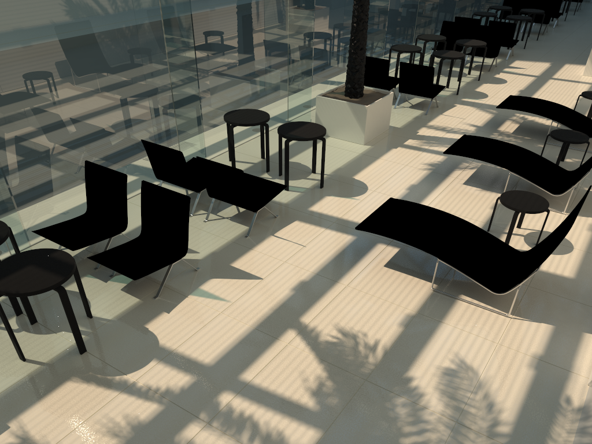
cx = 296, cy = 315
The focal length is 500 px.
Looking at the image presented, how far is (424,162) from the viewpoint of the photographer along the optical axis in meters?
8.15

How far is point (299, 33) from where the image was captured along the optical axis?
8475 millimetres

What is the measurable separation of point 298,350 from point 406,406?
1.12 metres

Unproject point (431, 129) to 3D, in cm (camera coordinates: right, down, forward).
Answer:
(251, -346, 934)

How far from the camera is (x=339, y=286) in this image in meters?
5.47

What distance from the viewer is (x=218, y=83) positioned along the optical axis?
7.64m

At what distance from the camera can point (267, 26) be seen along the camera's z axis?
8.10 metres

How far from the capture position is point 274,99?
8922 millimetres

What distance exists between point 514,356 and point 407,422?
1364mm

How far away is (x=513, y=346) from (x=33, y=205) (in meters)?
5.44

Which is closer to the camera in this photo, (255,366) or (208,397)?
(208,397)

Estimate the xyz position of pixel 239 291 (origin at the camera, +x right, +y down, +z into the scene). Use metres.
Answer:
(-0.60, -0.26, 5.37)

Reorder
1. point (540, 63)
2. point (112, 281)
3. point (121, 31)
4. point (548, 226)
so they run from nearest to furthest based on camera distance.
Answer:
point (112, 281) < point (121, 31) < point (548, 226) < point (540, 63)

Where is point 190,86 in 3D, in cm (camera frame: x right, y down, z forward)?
(-140, -305, 671)

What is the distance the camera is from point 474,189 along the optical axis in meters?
7.39

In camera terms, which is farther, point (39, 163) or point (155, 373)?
point (39, 163)

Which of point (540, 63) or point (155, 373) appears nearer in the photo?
point (155, 373)

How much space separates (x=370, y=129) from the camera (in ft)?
28.4

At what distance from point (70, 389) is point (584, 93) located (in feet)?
33.5

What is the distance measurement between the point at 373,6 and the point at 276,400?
9459mm

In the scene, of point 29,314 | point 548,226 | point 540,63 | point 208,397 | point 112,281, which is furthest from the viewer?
point 540,63

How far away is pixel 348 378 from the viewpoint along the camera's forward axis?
441 centimetres

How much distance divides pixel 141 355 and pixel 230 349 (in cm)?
81
